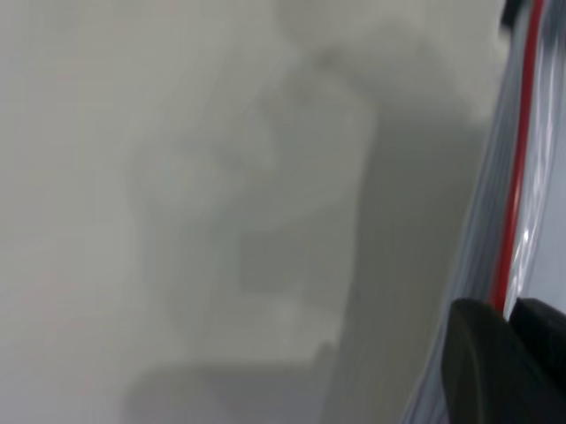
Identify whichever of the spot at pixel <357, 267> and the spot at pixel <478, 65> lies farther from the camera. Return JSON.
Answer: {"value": "spot at pixel <478, 65>"}
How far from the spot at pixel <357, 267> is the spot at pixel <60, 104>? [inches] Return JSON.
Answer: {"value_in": 6.1}
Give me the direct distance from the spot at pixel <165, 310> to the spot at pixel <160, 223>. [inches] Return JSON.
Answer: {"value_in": 1.5}
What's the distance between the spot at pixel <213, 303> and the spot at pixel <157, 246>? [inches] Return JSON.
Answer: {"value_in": 1.4}
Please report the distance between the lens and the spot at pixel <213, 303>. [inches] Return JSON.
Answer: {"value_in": 8.9}
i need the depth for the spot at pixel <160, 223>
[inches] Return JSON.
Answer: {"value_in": 9.3}
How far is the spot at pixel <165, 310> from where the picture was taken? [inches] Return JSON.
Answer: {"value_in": 8.8}
